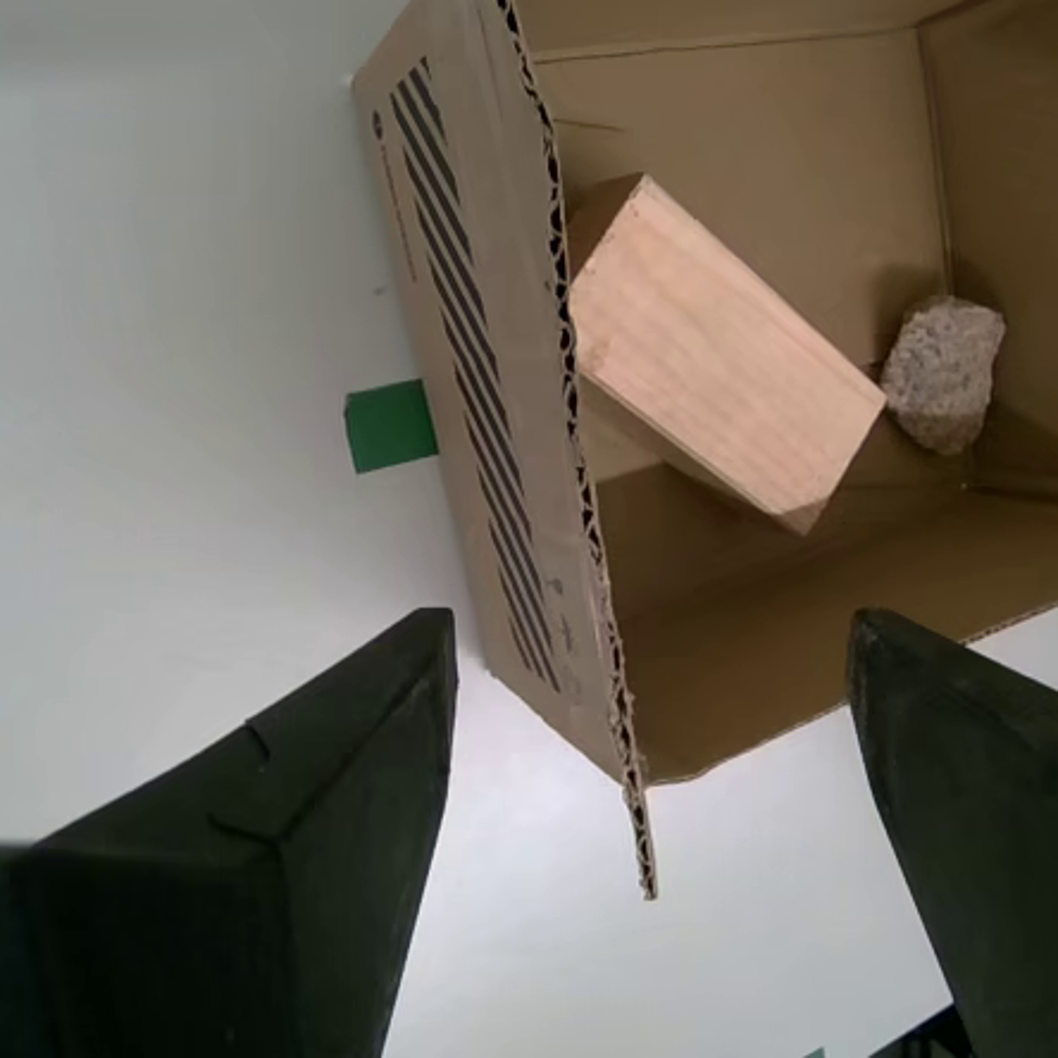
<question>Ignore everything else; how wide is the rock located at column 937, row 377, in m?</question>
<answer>approx. 0.046 meters</answer>
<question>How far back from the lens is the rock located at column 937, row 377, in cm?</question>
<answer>approx. 38.4 centimeters</answer>
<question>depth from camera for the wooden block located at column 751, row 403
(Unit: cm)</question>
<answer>approx. 32.5 centimeters</answer>
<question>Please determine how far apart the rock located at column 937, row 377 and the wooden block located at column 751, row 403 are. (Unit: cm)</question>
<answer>approx. 10.8 centimeters</answer>
